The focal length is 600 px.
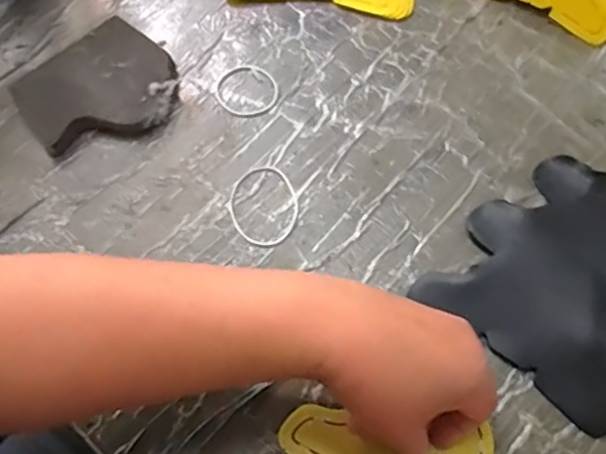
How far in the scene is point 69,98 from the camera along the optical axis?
444 millimetres

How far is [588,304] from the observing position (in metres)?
0.38

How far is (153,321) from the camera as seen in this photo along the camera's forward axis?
10.82 inches

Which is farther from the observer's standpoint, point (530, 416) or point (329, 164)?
point (329, 164)

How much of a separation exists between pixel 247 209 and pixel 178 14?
0.18 m

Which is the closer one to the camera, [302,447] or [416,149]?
[302,447]

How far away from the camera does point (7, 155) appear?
1.466ft

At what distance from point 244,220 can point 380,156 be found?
0.355 ft

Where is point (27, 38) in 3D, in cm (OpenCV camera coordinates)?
(-21.6, -14.9, 48.6)

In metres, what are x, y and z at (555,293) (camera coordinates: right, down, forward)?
(0.162, 0.043, 0.380)

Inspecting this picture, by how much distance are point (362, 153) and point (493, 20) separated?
15.8 centimetres

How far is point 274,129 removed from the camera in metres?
0.45

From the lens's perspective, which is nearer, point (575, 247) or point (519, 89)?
point (575, 247)

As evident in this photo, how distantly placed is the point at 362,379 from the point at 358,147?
202mm

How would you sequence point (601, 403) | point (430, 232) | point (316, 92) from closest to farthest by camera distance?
point (601, 403), point (430, 232), point (316, 92)

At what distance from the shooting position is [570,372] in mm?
365

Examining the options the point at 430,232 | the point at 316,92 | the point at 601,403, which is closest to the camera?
the point at 601,403

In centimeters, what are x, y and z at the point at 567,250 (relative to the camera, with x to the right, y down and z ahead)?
(17.4, 1.6, 38.8)

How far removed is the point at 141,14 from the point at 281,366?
0.34m

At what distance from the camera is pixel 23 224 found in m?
0.43

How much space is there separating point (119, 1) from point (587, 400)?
451mm

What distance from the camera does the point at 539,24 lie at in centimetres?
46.6

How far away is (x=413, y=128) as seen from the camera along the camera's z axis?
441 mm
